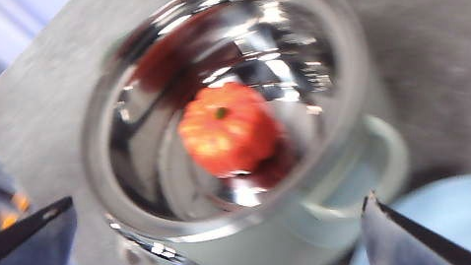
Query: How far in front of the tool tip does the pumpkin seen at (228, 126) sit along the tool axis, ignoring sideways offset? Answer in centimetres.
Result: roughly 20.8 centimetres
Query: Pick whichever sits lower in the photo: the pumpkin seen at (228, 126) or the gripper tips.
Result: the gripper tips
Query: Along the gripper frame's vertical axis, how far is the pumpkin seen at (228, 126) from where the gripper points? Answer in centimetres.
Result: down 5.6 centimetres
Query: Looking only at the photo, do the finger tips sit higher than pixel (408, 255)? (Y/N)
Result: Y
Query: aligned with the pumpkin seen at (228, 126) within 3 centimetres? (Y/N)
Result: N
